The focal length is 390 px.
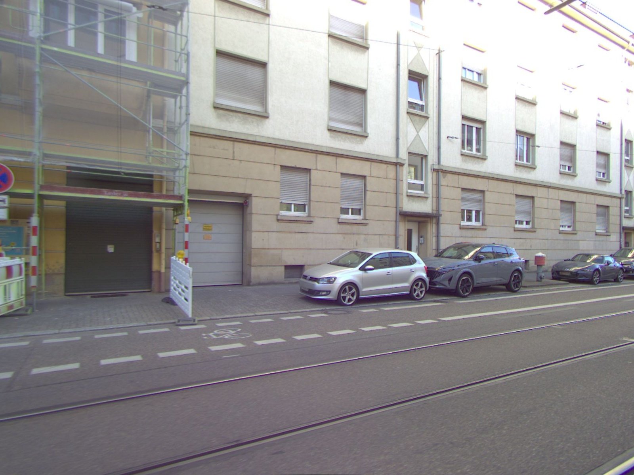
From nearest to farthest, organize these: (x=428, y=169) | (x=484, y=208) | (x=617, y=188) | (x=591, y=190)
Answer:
(x=428, y=169) < (x=484, y=208) < (x=591, y=190) < (x=617, y=188)

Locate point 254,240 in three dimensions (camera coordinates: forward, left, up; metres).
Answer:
(12.78, 2.04, -0.11)

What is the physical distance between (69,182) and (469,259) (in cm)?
1172

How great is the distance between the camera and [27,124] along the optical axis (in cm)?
970

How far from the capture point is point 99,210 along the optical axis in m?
10.6

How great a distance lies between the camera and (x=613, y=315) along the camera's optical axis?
8413mm

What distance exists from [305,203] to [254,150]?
99.9 inches

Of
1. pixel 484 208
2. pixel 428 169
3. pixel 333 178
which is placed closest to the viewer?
pixel 333 178

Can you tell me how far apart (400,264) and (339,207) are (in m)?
4.66

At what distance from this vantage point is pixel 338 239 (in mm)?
14463

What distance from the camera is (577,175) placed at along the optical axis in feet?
76.4

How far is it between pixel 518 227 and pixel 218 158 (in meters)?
15.8

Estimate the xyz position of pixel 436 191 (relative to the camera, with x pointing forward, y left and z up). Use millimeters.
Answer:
(17047, -5213, 1948)

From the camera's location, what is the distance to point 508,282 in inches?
531

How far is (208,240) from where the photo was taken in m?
12.7

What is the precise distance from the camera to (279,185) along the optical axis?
528 inches

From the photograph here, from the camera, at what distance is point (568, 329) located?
22.8 ft

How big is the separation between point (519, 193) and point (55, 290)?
20.6 m

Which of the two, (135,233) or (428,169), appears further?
(428,169)

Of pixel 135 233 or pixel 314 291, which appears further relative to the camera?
pixel 135 233

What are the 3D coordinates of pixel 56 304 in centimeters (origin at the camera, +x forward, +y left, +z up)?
(861, 571, -141)

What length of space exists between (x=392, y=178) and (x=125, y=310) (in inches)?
432

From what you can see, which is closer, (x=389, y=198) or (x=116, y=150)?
(x=116, y=150)
